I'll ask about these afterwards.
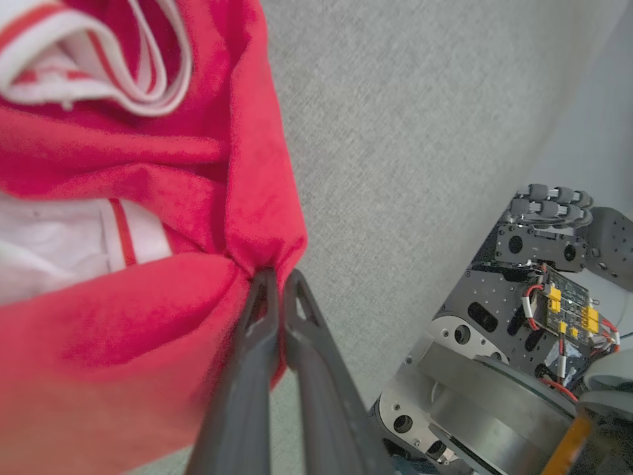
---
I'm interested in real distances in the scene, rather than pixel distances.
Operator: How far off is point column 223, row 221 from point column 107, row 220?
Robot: around 1.7 inches
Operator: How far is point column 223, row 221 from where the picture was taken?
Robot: around 4.7 inches
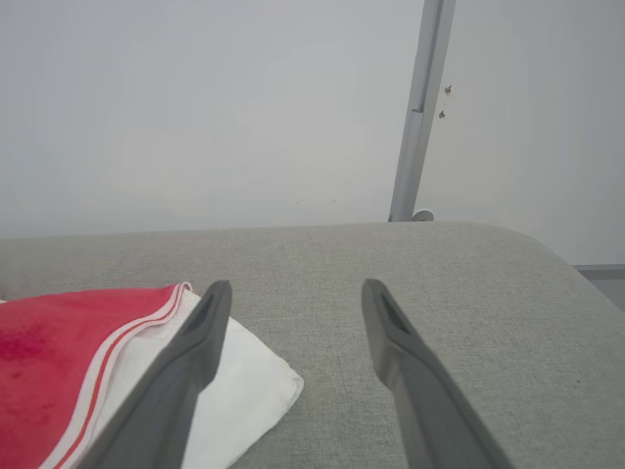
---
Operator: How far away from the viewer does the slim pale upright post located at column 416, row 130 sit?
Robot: around 22.7 inches
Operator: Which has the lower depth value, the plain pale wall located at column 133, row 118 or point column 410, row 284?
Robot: point column 410, row 284
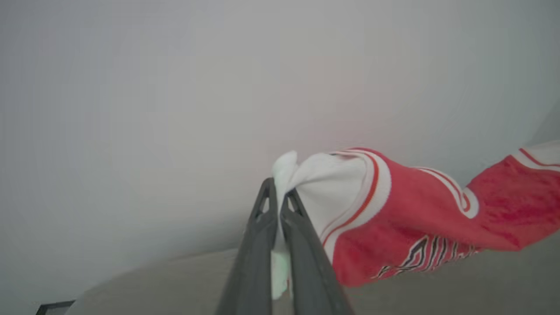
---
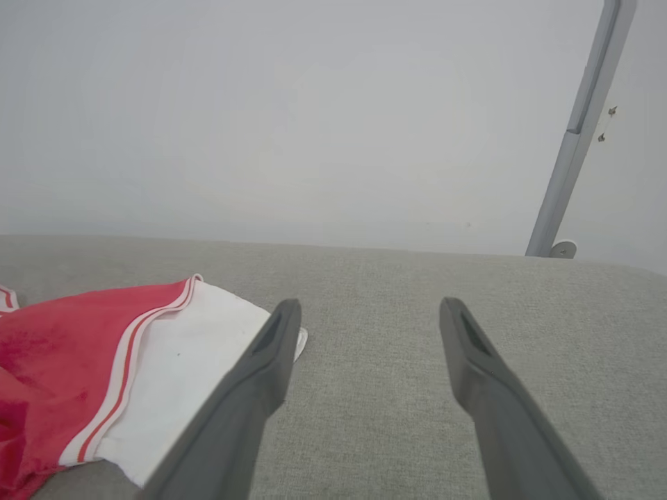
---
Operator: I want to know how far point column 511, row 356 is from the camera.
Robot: around 10.3 inches
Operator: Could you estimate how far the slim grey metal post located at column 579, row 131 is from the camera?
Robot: around 19.1 inches
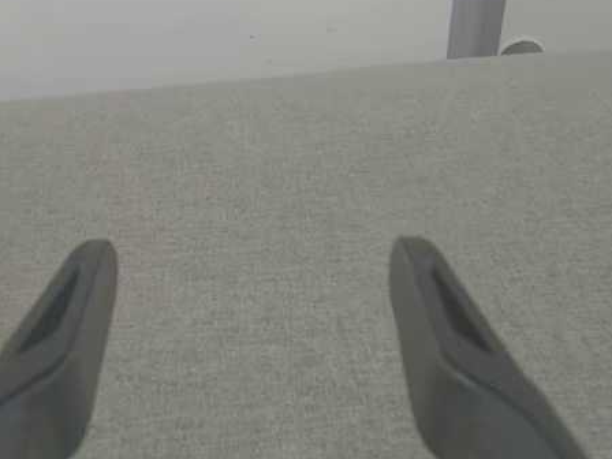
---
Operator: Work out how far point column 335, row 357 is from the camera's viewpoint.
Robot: around 9.0 inches
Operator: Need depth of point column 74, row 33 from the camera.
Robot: around 20.7 inches
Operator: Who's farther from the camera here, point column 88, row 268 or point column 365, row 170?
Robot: point column 365, row 170
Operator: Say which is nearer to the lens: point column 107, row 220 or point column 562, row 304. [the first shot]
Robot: point column 107, row 220
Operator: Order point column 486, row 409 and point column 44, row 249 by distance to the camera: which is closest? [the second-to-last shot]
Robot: point column 486, row 409
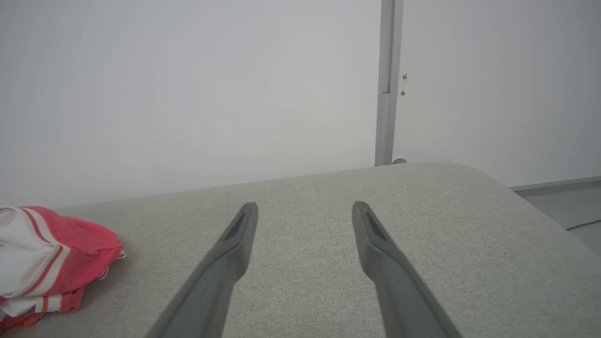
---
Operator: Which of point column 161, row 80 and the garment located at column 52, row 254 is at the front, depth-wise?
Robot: the garment located at column 52, row 254
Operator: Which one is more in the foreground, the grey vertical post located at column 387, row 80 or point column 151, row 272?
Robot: point column 151, row 272
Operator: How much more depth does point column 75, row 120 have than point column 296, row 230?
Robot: around 8.6 inches
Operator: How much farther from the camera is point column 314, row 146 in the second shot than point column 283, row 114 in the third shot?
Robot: 7.2 inches
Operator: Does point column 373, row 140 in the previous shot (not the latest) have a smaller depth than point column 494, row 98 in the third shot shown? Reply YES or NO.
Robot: YES
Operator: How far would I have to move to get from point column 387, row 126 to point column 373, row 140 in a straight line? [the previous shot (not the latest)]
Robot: around 0.6 inches
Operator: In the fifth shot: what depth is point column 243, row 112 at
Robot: around 13.9 inches
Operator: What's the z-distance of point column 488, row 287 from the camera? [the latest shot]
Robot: around 8.2 inches
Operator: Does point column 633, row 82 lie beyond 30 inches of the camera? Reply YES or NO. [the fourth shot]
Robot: NO
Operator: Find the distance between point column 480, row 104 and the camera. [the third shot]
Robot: around 15.2 inches
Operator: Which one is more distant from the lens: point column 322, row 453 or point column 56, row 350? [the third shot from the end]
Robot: point column 56, row 350
